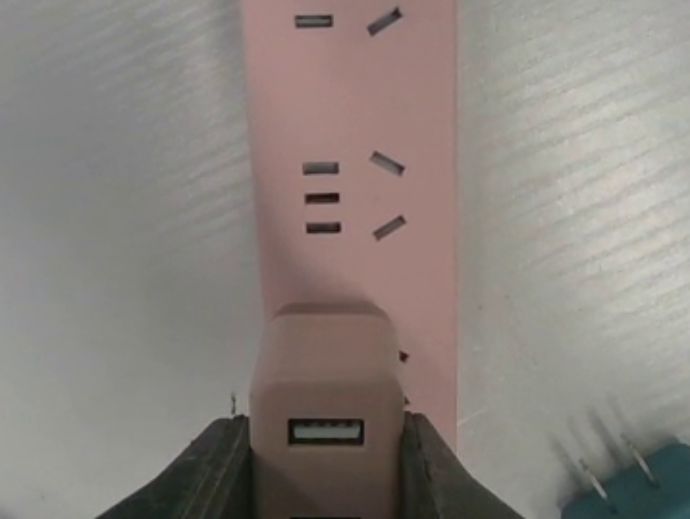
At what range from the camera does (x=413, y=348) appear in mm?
169

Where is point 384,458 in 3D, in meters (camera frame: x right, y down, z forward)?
(0.007, 0.033, 0.122)

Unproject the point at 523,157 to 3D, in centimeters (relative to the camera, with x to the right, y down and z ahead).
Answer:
(4.4, -2.5, 18.8)

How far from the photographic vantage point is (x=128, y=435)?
20.4cm

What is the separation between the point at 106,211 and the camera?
0.630 ft

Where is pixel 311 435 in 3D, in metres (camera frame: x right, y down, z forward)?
(-0.006, 0.029, 0.123)

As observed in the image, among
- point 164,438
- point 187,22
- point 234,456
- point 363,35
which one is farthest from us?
point 164,438

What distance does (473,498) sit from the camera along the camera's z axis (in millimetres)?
93

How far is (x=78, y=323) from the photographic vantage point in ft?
0.648

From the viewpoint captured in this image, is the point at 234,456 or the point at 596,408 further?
the point at 596,408

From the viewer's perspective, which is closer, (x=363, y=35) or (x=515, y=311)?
(x=363, y=35)

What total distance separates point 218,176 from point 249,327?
0.039m

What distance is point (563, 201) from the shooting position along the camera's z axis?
19.0 cm

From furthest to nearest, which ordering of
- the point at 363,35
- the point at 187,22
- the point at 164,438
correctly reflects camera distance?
the point at 164,438, the point at 187,22, the point at 363,35

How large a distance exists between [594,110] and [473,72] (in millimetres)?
31

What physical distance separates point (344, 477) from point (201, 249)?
8.9 centimetres

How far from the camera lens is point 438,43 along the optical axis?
157 mm

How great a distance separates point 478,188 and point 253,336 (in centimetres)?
6.9

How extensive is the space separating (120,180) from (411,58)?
0.079 m

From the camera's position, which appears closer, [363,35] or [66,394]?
[363,35]

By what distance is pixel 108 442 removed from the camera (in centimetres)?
20.4

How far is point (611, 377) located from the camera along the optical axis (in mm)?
199

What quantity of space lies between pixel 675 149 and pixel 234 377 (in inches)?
4.96
